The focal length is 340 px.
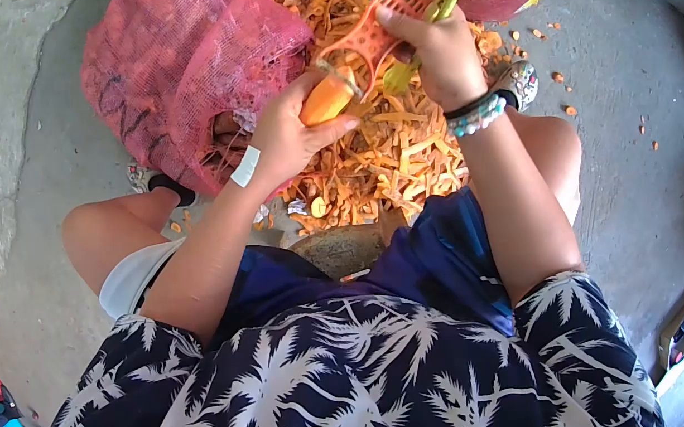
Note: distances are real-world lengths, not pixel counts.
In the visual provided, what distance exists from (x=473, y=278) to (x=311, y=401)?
0.220 metres

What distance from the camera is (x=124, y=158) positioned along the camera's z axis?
2.576 ft

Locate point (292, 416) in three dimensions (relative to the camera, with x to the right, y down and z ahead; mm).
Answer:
(-24, 117, 171)

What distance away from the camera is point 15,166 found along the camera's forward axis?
82.4cm

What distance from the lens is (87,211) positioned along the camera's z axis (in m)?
0.385

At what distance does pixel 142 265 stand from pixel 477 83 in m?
0.404

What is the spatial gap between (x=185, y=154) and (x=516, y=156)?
568 mm

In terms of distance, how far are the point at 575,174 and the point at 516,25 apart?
590 mm

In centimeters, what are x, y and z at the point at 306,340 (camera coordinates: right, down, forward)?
(-2.3, 9.0, 23.0)

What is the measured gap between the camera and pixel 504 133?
10.28 inches

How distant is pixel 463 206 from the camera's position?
0.363 meters

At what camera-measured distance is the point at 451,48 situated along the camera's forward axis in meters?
0.235

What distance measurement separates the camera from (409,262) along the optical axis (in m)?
0.394

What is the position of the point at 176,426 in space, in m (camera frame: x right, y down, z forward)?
(-0.084, 0.121, 0.146)

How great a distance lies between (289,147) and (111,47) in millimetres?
627

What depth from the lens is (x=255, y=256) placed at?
0.467m

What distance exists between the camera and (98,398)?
0.461ft
